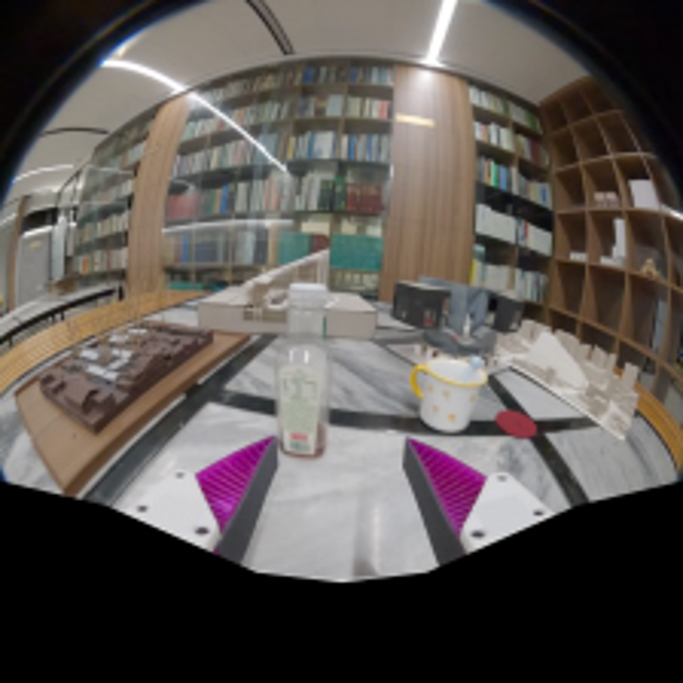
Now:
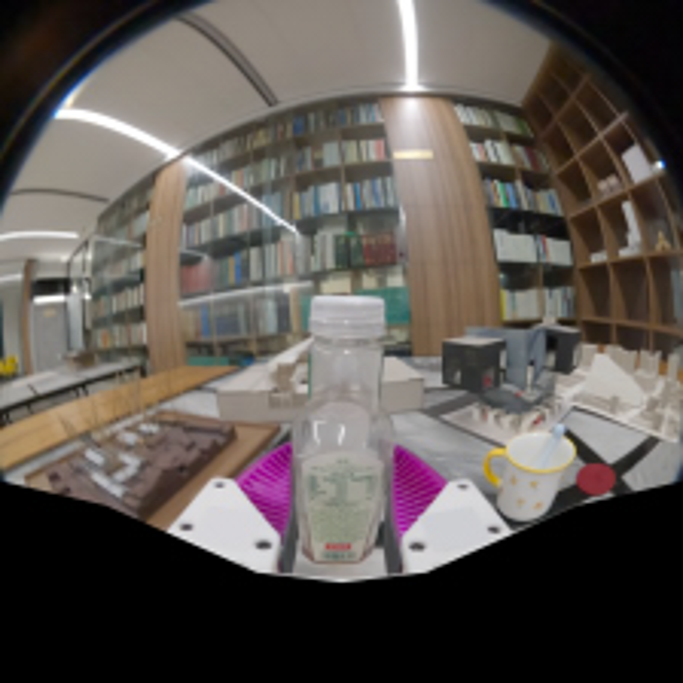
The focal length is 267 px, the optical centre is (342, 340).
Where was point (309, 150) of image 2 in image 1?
[314, 99]
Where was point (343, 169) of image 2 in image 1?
[343, 121]
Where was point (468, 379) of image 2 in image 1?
[412, 316]
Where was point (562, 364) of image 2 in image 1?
[501, 325]
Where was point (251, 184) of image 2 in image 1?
[251, 123]
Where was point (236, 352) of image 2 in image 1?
[210, 279]
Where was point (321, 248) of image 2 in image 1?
[307, 190]
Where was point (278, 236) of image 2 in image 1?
[268, 173]
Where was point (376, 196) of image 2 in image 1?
[370, 151]
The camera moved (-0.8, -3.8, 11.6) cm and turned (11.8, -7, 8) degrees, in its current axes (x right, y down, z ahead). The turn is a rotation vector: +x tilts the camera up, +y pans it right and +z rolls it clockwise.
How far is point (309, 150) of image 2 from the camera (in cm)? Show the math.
Same point in image 1: (314, 99)
Lens distortion: too large to triangulate
Depth by eye: about 200.8 cm
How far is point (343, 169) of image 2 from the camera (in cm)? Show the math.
Same point in image 1: (343, 121)
Lens distortion: too large to triangulate
Depth by eye: about 197.5 cm
